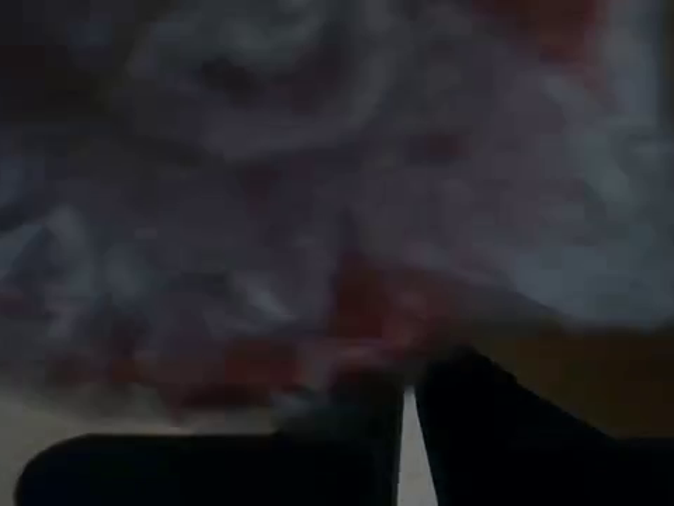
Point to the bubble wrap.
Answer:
(332, 211)

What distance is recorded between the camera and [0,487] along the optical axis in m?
0.145

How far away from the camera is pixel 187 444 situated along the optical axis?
3.4 centimetres

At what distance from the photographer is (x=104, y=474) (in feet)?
0.112

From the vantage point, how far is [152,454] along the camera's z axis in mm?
34

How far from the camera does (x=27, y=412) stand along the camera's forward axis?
14.3 cm

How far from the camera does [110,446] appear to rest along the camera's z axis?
34 millimetres

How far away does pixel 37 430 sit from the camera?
14.5 centimetres
